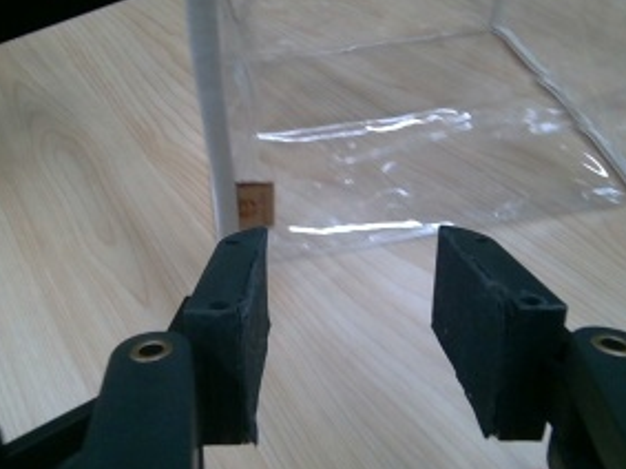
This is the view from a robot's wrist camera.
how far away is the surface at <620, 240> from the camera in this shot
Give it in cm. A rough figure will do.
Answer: 26 cm
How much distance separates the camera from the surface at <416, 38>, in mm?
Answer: 391 mm
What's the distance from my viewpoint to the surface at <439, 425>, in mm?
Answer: 205 mm
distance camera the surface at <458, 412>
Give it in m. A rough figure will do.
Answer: 0.21 m
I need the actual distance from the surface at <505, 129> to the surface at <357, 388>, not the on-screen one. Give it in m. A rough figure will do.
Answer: 0.20 m
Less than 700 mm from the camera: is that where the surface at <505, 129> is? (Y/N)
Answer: Y
